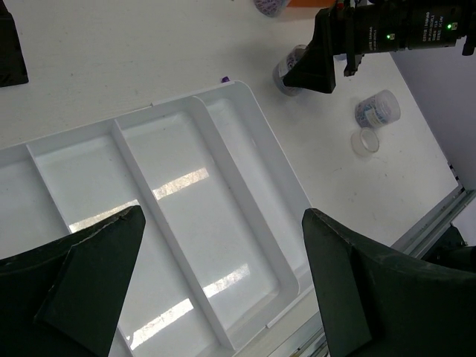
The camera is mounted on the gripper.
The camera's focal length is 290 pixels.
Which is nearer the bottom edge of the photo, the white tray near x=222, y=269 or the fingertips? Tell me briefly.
The white tray near x=222, y=269 is closer to the bottom edge than the fingertips.
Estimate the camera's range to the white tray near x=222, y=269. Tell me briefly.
The depth is 33.6 cm.
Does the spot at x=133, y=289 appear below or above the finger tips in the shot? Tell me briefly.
In the shot, the spot at x=133, y=289 is below the finger tips.
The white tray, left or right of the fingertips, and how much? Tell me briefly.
Around 0.7 cm to the left.
